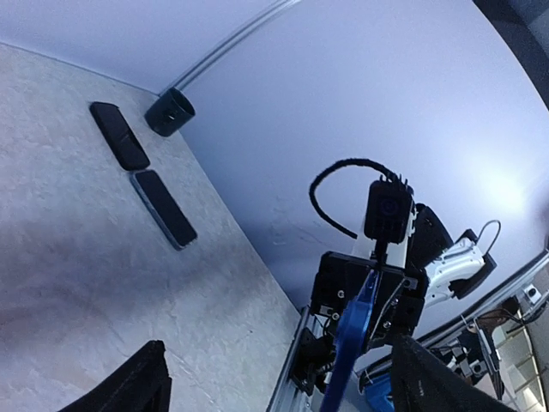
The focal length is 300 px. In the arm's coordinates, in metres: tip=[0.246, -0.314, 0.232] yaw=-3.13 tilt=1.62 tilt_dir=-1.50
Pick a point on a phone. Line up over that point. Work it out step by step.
Phone: at (147, 184)
Spot straight below the gripper: below the picture
Offset right in the picture ≈ -0.084 m
Offset up in the picture ≈ 0.389 m
Picture right, in the arm's axes = (cos(yaw), sin(yaw)) = (cos(-3.13), sin(-3.13)) = (-1.000, -0.012)
Picture up, in the arm's axes = (-sin(yaw), cos(yaw)) = (0.012, -1.000)
Move = offset right × picture right + offset up × picture up = -0.084 × (-1.000, -0.012) + 0.389 × (0.012, -1.000) = (0.089, -0.388) m
New position = tip + move = (0.246, -0.314) + (0.089, -0.388) = (0.335, -0.702) m
Distance to move = √(0.089² + (-0.388)²) = 0.398 m
Already lined up (within 0.02 m)? 0.398 ≥ 0.02, so no
